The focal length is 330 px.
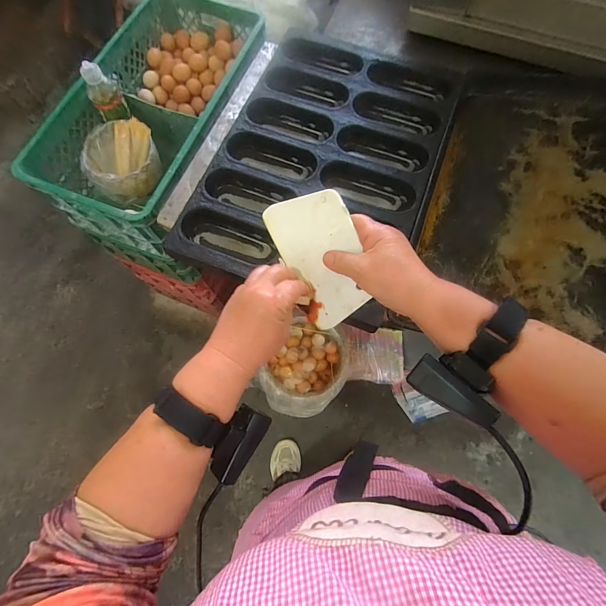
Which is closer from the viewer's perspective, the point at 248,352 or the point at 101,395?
the point at 248,352

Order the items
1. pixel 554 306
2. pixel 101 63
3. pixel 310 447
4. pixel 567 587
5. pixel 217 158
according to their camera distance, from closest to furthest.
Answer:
pixel 567 587, pixel 554 306, pixel 217 158, pixel 101 63, pixel 310 447

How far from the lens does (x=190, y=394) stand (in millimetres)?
283

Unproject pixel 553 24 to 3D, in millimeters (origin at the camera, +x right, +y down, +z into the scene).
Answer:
(575, -640, 750)

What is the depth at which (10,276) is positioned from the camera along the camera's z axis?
1.407 m

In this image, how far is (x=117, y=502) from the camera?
9.44 inches

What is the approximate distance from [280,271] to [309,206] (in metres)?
0.074

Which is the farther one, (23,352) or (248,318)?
(23,352)

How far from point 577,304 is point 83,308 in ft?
5.019

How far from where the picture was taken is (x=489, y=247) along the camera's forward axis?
585 millimetres

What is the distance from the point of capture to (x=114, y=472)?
0.257 m

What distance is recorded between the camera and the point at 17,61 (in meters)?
1.583

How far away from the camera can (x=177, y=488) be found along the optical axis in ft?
0.862

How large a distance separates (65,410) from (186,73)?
1.246 m

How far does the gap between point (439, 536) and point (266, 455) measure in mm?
1047

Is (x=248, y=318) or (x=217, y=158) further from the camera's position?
(x=217, y=158)

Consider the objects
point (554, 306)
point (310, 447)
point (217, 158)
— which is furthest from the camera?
point (310, 447)

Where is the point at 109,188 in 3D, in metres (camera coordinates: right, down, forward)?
(-0.469, -0.279, 0.794)

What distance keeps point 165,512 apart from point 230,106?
0.780 meters

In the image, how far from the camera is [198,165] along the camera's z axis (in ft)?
2.249

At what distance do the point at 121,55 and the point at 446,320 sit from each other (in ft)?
3.398

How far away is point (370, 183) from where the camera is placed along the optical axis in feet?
2.100

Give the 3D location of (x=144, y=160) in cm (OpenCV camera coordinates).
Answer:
(-39.4, -35.3, 81.1)
